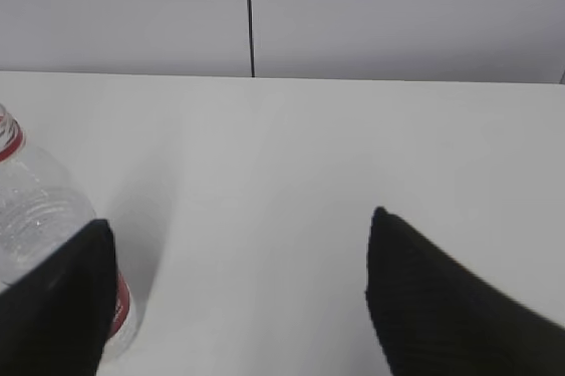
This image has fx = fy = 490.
| the bottle lateral side | Left. |
| gripper advance to level with the bottle | 13 cm. |
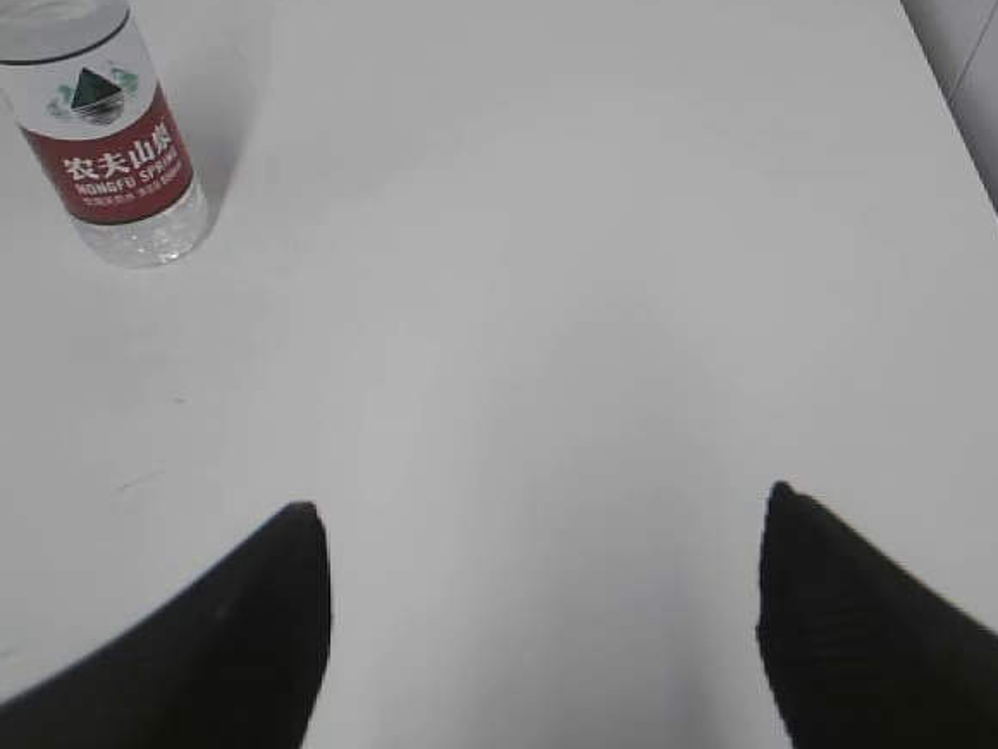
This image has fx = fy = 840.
| the bottle label lateral side | Left. |
| gripper advance to level with the bottle label | 28 cm. |
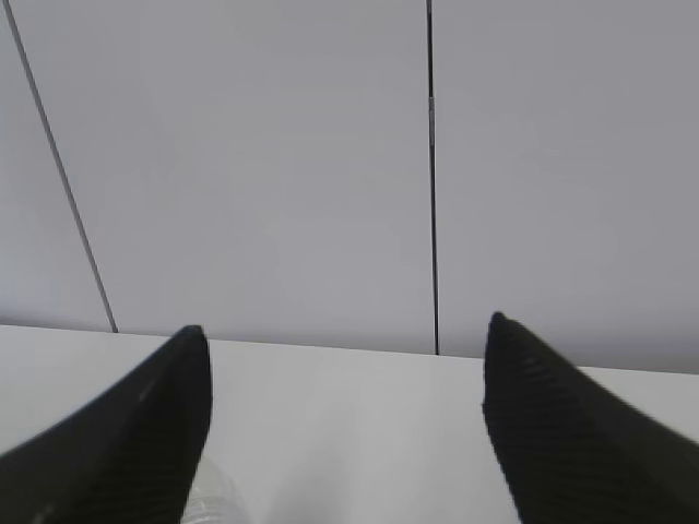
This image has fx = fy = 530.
| the bottle lateral side | Left. |
| gripper advance to level with the bottle | 9 cm. |
